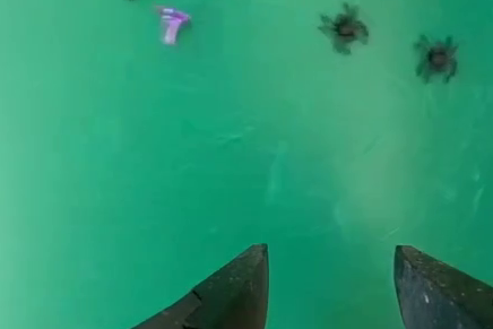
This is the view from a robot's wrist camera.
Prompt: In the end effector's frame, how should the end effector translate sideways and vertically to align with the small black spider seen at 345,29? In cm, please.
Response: right 2.0; up 7.7

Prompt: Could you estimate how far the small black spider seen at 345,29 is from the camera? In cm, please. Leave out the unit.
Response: 24.7

